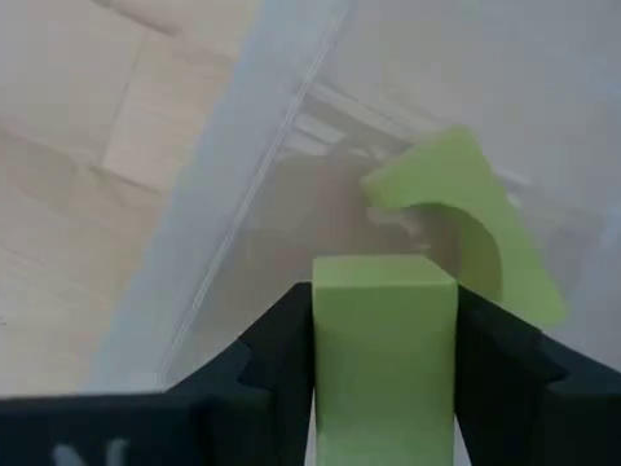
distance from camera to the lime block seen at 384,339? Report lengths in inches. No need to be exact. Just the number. 3
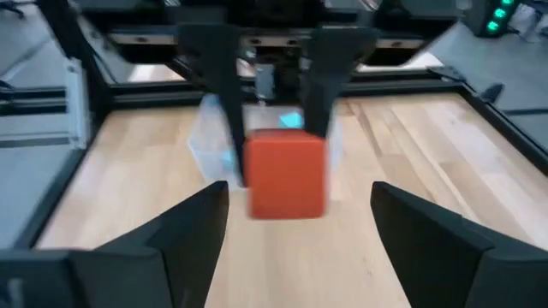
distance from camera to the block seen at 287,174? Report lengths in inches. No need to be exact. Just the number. 4
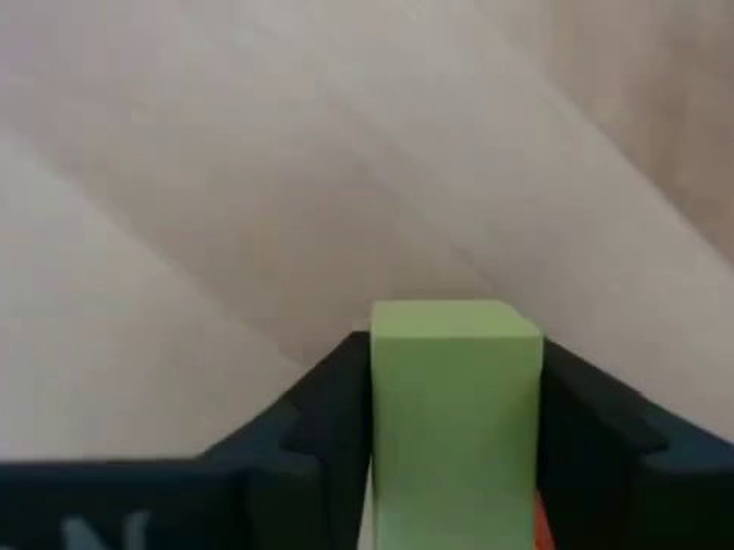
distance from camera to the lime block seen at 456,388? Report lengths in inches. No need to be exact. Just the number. 3
